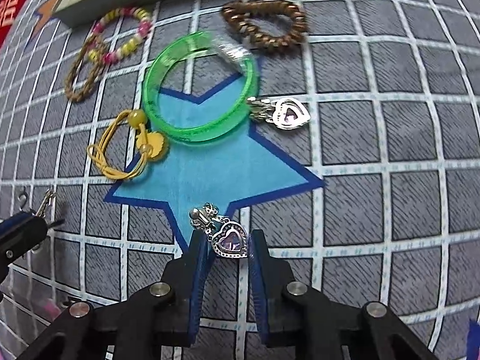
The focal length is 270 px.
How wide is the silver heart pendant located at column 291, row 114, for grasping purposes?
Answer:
roughly 2 cm
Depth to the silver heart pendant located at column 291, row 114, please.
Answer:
About 14 cm.
